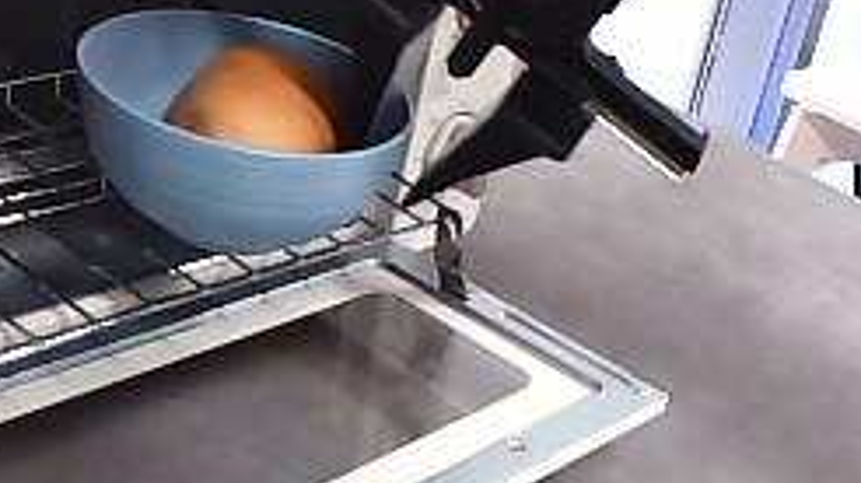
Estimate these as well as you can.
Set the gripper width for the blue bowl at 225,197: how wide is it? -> It measures about 13.3cm.
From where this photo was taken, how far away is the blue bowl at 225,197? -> Its depth is about 61.2cm.
